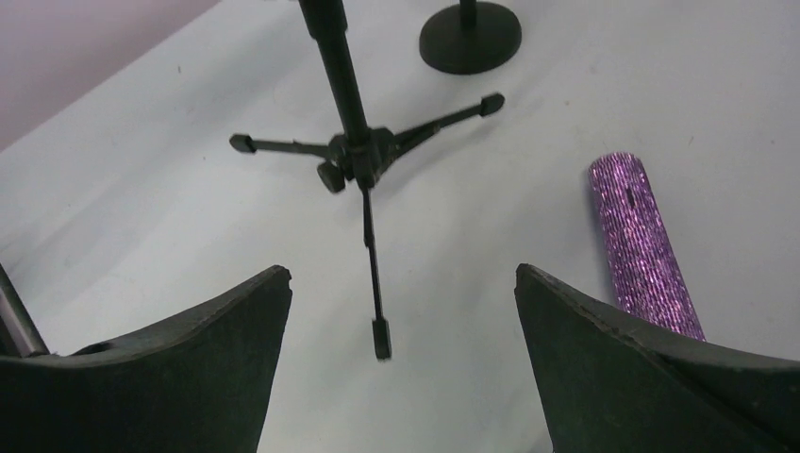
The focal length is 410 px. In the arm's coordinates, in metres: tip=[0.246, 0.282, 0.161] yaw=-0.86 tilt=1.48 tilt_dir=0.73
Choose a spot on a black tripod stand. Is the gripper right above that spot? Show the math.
Black tripod stand: at (362, 151)
Where the gripper would land: (446, 375)
Offset right in the image: about -0.034 m
Offset up in the image: about 0.110 m
Image right, in the arm's axes = (cos(yaw), sin(yaw)) = (cos(-0.86), sin(-0.86)) = (0.652, -0.758)
Image up, in the arm's axes = (-sin(yaw), cos(yaw)) = (0.758, 0.652)
Move = offset right * image right + offset up * image up = -0.034 * (0.652, -0.758) + 0.110 * (0.758, 0.652) = (0.061, 0.097) m
Target = tip + move = (0.246, 0.282) + (0.061, 0.097) = (0.307, 0.379) m
Length of the move = sqrt(0.061^2 + 0.097^2) = 0.115 m
Lined up (within 0.02 m)? 0.115 >= 0.02, so no
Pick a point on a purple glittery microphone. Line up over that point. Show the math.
Purple glittery microphone: at (642, 263)
Where the gripper would land: (446, 375)
Offset right in the image: about 0.128 m
Offset up in the image: about 0.052 m
Image right, in the arm's axes = (cos(yaw), sin(yaw)) = (cos(-0.86), sin(-0.86)) = (0.652, -0.758)
Image up, in the arm's axes = (-sin(yaw), cos(yaw)) = (0.758, 0.652)
Move = offset right * image right + offset up * image up = 0.128 * (0.652, -0.758) + 0.052 * (0.758, 0.652) = (0.123, -0.063) m
Target = tip + move = (0.246, 0.282) + (0.123, -0.063) = (0.369, 0.219) m
Length of the move = sqrt(0.123^2 + (-0.063)^2) = 0.138 m
Lined up before moving (within 0.02 m)? 0.138 >= 0.02, so no
